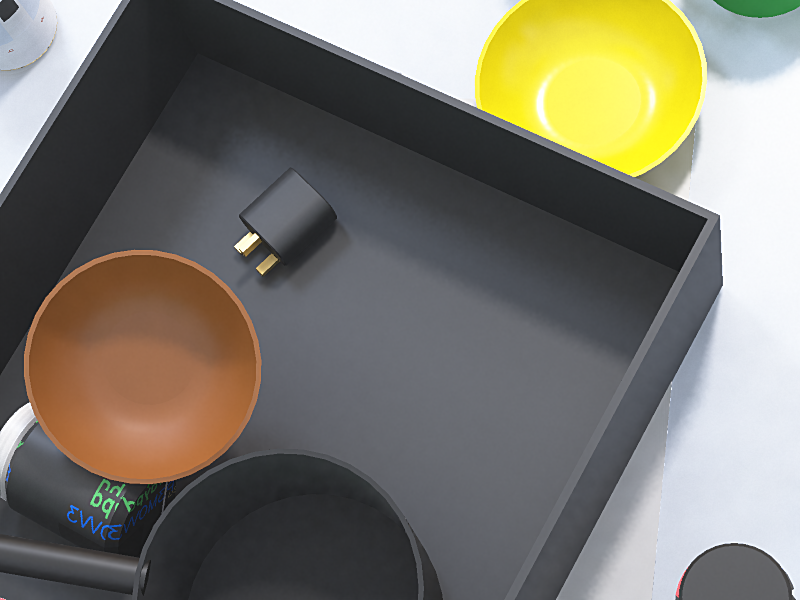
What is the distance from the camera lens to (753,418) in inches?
46.54

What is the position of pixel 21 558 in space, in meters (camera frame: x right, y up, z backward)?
(-0.219, -0.149, -1.116)

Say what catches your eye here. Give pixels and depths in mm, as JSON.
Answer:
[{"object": "bowl", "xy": [596, 77], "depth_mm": 1267}]

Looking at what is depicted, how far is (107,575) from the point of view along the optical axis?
1.115 meters

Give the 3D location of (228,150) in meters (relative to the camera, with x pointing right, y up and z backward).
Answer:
(-0.115, 0.101, -1.300)

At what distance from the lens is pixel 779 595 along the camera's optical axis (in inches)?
40.50

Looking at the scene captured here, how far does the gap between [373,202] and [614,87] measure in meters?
0.175

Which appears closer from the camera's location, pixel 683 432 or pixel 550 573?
pixel 550 573

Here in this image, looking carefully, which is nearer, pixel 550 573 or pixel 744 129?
pixel 550 573

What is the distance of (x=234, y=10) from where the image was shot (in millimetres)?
1202

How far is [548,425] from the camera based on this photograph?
1200 millimetres

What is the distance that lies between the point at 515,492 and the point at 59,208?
34.7cm

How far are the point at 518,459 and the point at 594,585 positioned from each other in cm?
9.1

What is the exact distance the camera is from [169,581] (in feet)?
3.811

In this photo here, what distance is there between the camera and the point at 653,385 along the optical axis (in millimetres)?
1146

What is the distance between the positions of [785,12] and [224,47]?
370 millimetres

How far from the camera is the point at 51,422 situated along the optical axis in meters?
1.153
